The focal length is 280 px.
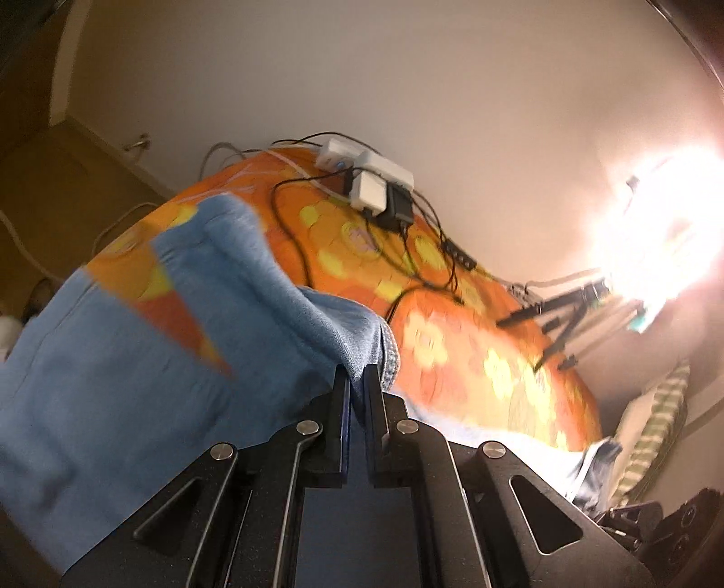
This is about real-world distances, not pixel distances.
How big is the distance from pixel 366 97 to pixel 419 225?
231mm

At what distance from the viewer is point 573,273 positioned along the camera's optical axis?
1.428 feet

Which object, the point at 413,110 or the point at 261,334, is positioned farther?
the point at 413,110

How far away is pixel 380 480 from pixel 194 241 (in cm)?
18.8

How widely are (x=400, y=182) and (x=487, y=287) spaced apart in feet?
0.797

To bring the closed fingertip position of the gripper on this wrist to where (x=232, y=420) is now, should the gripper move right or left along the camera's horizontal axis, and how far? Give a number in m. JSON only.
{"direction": "left", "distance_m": 0.076}

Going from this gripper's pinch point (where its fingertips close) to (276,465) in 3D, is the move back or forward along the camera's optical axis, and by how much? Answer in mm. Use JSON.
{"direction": "back", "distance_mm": 72}

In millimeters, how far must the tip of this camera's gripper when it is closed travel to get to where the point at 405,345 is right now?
152

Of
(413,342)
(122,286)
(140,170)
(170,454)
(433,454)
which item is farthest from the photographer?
(140,170)

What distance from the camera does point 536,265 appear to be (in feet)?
1.503

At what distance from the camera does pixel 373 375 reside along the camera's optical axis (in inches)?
4.32

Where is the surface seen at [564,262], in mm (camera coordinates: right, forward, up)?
(398, 430, 72)

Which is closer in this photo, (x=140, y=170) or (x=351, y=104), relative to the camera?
(x=351, y=104)

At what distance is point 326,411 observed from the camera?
3.42 inches

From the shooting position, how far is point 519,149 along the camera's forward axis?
1.100 ft

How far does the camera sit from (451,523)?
0.041 metres

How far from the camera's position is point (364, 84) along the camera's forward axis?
339mm

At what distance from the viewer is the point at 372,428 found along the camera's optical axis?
7.9cm

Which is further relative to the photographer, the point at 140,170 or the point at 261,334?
the point at 140,170

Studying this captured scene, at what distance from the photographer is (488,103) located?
306 mm

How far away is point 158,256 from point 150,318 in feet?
0.169

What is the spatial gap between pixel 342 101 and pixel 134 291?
405 mm

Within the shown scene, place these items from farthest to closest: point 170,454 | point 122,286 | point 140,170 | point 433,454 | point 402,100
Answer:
1. point 140,170
2. point 402,100
3. point 122,286
4. point 170,454
5. point 433,454

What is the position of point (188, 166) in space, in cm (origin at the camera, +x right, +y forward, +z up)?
(-40.5, 51.1, 31.4)

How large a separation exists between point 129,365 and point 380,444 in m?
0.156

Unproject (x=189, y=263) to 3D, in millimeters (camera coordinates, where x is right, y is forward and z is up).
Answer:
(-120, 170, 25)

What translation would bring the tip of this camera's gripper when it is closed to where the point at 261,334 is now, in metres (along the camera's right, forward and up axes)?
(-0.060, 0.031, 0.013)
